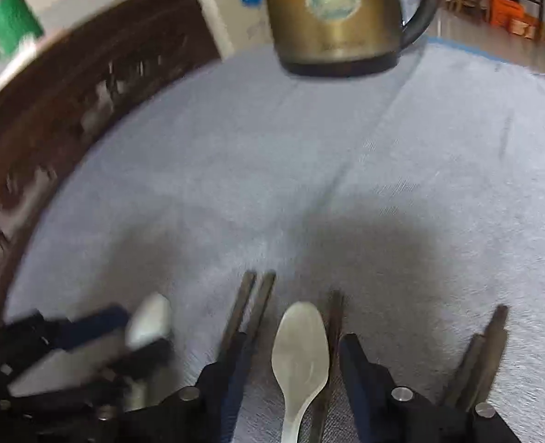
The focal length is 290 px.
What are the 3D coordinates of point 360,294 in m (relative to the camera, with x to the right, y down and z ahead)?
(0.046, 0.037, 0.139)

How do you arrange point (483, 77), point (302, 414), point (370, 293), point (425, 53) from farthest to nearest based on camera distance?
1. point (425, 53)
2. point (483, 77)
3. point (370, 293)
4. point (302, 414)

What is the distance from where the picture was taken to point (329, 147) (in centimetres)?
21.2

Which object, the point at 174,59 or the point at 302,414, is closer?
the point at 302,414

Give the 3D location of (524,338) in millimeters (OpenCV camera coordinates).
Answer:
(132, 55, 95)

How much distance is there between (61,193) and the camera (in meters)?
0.335

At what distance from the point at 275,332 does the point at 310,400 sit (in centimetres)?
4.1

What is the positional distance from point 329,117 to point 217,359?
0.685ft

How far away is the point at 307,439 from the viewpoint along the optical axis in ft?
0.335

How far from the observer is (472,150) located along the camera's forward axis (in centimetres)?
17.7

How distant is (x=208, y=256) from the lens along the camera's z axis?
0.181 metres

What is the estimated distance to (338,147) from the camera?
0.210 m

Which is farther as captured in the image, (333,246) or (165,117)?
(165,117)

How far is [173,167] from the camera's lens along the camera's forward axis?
0.257 meters

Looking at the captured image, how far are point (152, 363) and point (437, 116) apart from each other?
0.281 meters

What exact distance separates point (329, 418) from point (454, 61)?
40.3cm

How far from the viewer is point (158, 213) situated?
223 mm
